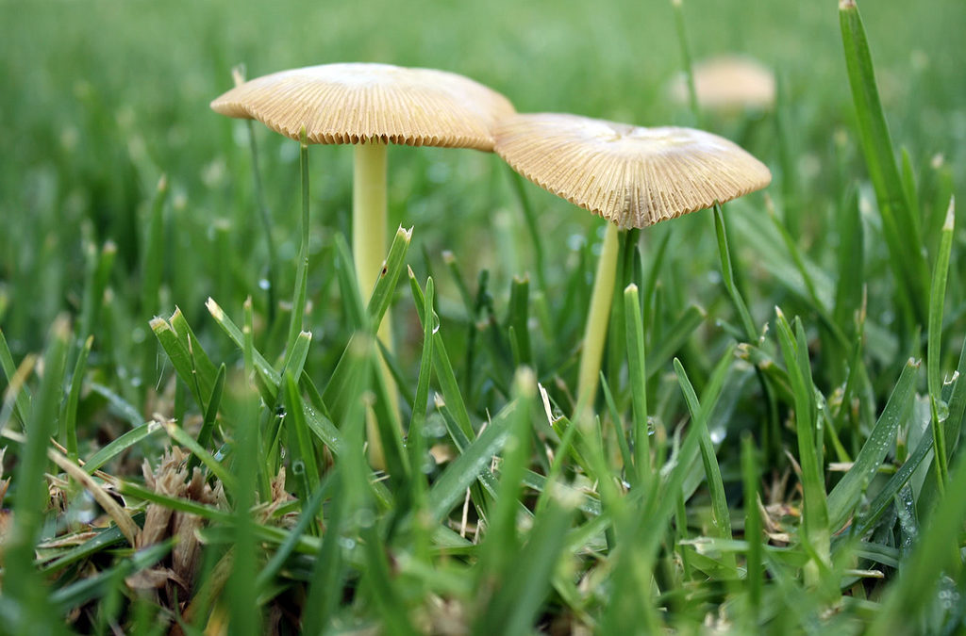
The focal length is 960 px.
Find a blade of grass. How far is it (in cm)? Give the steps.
Position in the image: (937, 344)
Edge pixels: (940, 494), (952, 199)
Span in pixels = sqrt((952 - 940)^2 + (494 - 199)^2) = 295 px
Actual span ≈ 4.1 cm
Depth = focal length * actual span / span in pixels = 960 * 4.1 / 295 = 13.3 cm
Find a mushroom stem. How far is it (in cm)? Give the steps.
Position in the image: (373, 246)
Edge pixels: (367, 142), (385, 466)
Span in pixels = sqrt((385 - 367)^2 + (466 - 142)^2) = 324 px
Actual span ≈ 4.9 cm
Depth = focal length * actual span / span in pixels = 960 * 4.9 / 324 = 14.5 cm
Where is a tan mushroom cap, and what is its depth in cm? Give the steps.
Position in the image: (371, 106)
Edge pixels: (214, 101), (513, 112)
Span in pixels = sqrt((513 - 214)^2 + (112 - 101)^2) = 299 px
Actual span ≈ 4.0 cm
Depth = focal length * actual span / span in pixels = 960 * 4.0 / 299 = 12.8 cm
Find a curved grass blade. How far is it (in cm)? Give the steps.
Position in the image: (873, 449)
Edge pixels: (832, 530), (917, 363)
Span in pixels = sqrt((917 - 832)^2 + (530 - 363)^2) = 187 px
Actual span ≈ 2.5 cm
Depth = focal length * actual span / span in pixels = 960 * 2.5 / 187 = 12.8 cm
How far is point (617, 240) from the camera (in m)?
0.142
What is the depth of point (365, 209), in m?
0.146
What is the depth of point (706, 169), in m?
0.128
